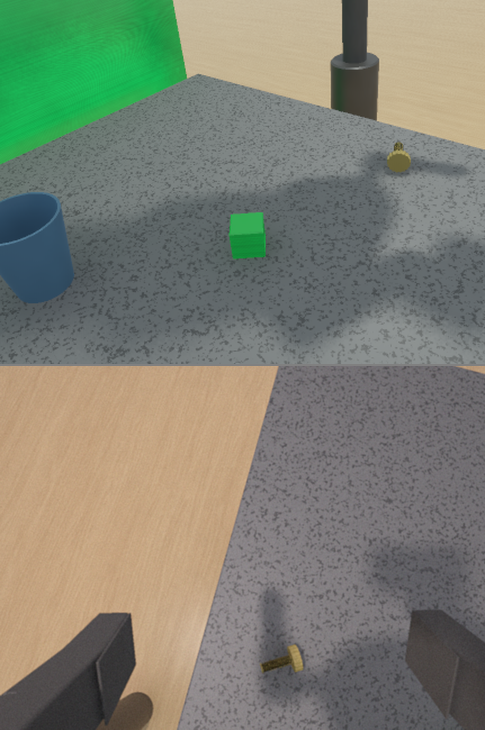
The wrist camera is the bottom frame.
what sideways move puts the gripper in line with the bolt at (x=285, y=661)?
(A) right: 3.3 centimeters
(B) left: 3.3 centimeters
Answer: (A)
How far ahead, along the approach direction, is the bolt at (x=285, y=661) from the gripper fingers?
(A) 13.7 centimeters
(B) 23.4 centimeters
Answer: (B)
